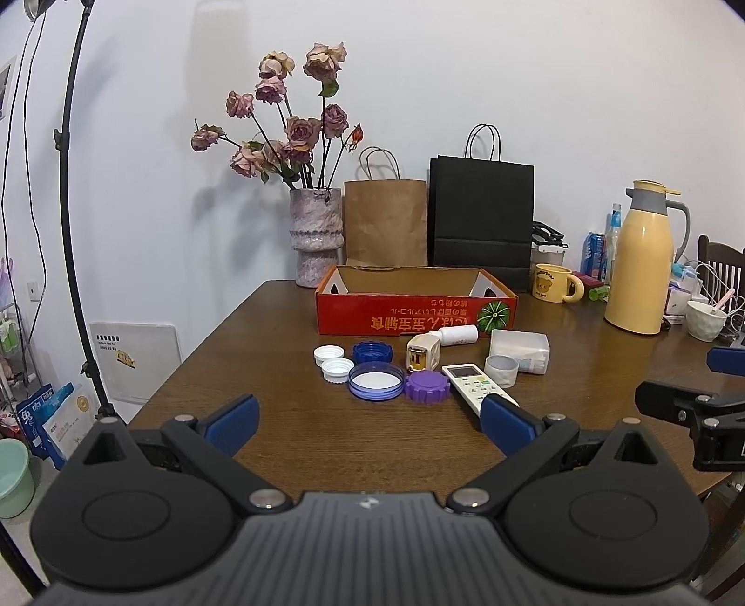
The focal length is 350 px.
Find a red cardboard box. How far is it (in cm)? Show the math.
Location: (366, 301)
Endpoints: (316, 300), (516, 302)
Apparent span = sqrt((516 - 316)**2 + (302 - 300)**2) = 200 px
True span ~ 32.8 cm
Depth = focal length * true span / apparent span = 350 * 32.8 / 200 = 57.4 cm
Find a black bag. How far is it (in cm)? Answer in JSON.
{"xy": [479, 205], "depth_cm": 78.5}
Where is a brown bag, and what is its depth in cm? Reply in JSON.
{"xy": [384, 211], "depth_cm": 84.0}
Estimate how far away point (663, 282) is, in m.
0.525
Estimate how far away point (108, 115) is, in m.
0.764
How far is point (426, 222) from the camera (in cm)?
84.8
